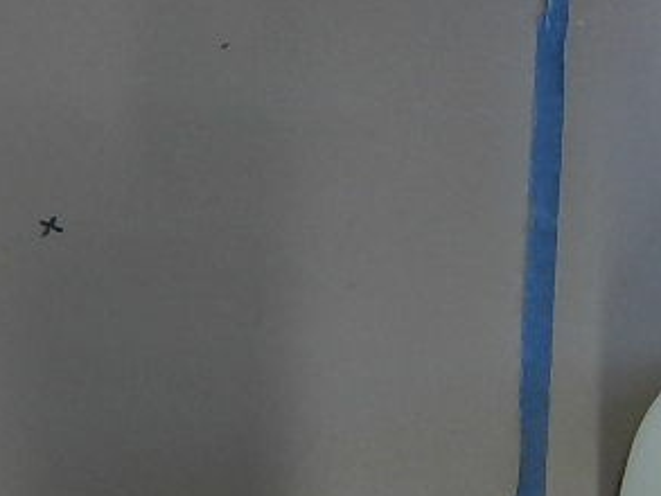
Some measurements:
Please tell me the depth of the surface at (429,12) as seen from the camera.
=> Approx. 34.9cm.
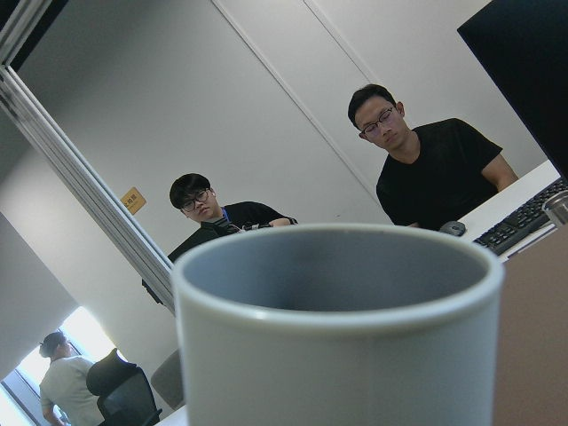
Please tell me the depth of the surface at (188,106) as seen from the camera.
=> Approx. 276.9cm.
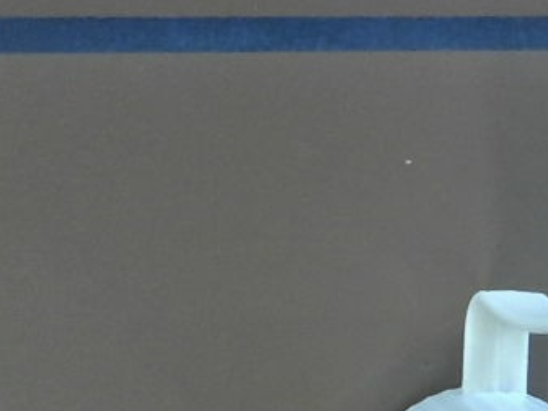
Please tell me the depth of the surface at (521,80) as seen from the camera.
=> Approx. 21.9cm.
